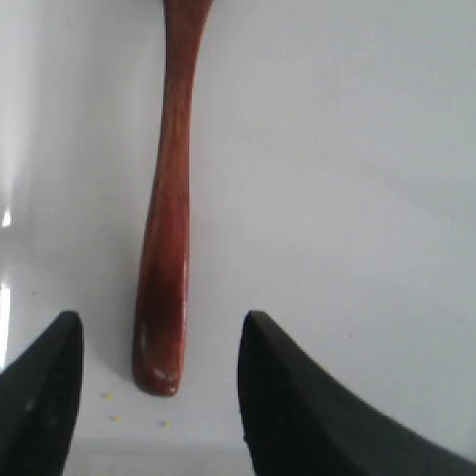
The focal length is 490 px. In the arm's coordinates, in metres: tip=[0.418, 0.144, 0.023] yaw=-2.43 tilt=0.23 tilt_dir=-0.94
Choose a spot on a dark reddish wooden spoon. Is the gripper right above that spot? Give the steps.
Dark reddish wooden spoon: at (163, 285)
Spot straight below the gripper: (161, 310)
Gap right in the image ≈ 0.000 m
Gap up in the image ≈ 0.008 m
Image right, in the arm's axes = (cos(yaw), sin(yaw)) = (cos(-2.43), sin(-2.43)) = (-0.757, -0.653)
Image up, in the arm's axes = (-sin(yaw), cos(yaw)) = (0.653, -0.757)
Move = gap right * image right + gap up * image up = 0.000 * (-0.757, -0.653) + 0.008 * (0.653, -0.757) = (0.005, -0.006) m
Target = tip + move = (0.418, 0.144) + (0.005, -0.006) = (0.423, 0.138) m
Distance to move = sqrt(0.005^2 + (-0.006)^2) = 0.008 m
Lined up (within 0.02 m)? 0.008 < 0.02, so yes
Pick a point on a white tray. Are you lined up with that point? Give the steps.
White tray: at (339, 144)
Spot straight below the gripper: (161, 310)
Gap right in the image ≈ 0.052 m
Gap up in the image ≈ 0.051 m
Image right, in the arm's axes = (cos(yaw), sin(yaw)) = (cos(-2.43), sin(-2.43)) = (-0.757, -0.653)
Image up, in the arm's axes = (-sin(yaw), cos(yaw)) = (0.653, -0.757)
Move = gap right * image right + gap up * image up = 0.052 * (-0.757, -0.653) + 0.051 * (0.653, -0.757) = (-0.006, -0.073) m
Target = tip + move = (0.418, 0.144) + (-0.006, -0.073) = (0.412, 0.071) m
Distance to move = sqrt((-0.006)^2 + (-0.073)^2) = 0.073 m
Lined up (within 0.02 m)? 0.073 >= 0.02, so no
